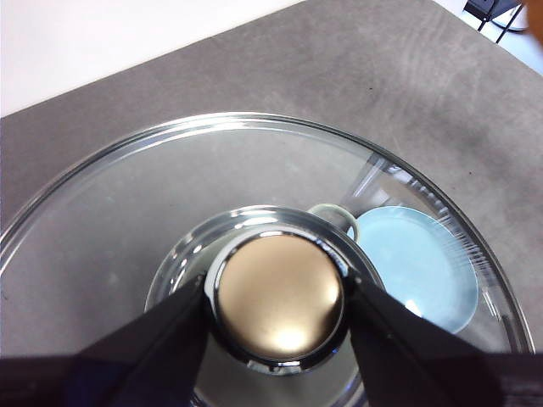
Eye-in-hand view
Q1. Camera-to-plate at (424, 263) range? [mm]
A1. 568 mm.

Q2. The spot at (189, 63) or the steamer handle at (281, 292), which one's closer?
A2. The steamer handle at (281, 292).

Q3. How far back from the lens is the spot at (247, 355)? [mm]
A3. 100 mm.

